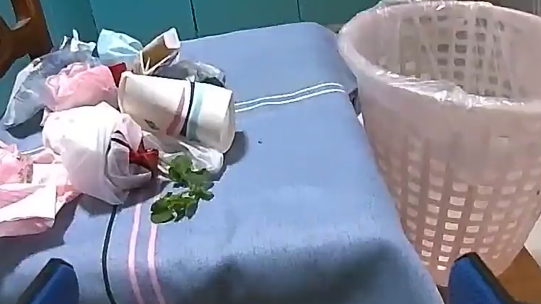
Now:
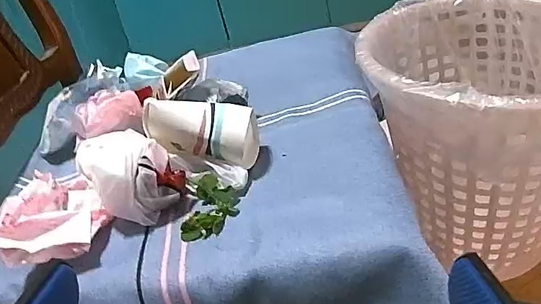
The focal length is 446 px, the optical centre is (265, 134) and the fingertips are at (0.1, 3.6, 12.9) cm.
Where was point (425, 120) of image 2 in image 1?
[408, 115]
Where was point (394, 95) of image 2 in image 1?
[377, 89]
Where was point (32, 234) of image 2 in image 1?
out of view
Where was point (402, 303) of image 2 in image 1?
[381, 298]
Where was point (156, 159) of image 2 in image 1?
[130, 135]
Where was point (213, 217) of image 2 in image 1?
[185, 199]
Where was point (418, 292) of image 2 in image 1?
[397, 288]
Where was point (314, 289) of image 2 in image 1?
[292, 280]
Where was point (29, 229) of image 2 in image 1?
out of view
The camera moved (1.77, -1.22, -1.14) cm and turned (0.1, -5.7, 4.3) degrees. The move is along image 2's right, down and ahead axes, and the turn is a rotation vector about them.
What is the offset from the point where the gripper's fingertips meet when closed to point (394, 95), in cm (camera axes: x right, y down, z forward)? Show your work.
In image 1: (377, 89)
Lens distortion: too large to triangulate
Estimated depth ≈ 35.3 cm
Right of the camera ≈ 10.6 cm
Down from the camera ≈ -3.1 cm
From the fingertips = (right, down, depth) - fingertips = (10.6, -3.1, 35.3) - (0.1, 3.6, 12.9) = (10.5, -6.7, 22.4) cm
Between the fingers? no
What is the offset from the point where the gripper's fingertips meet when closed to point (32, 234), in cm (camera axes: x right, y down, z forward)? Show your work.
In image 1: out of view, so can't triangulate
Estimated depth ≈ 31.2 cm
Right of the camera ≈ -18.5 cm
Down from the camera ≈ 7.9 cm
From the fingertips = (right, down, depth) - fingertips = (-18.5, 7.9, 31.2) - (0.1, 3.6, 12.9) = (-18.6, 4.3, 18.3) cm
Between the fingers? no
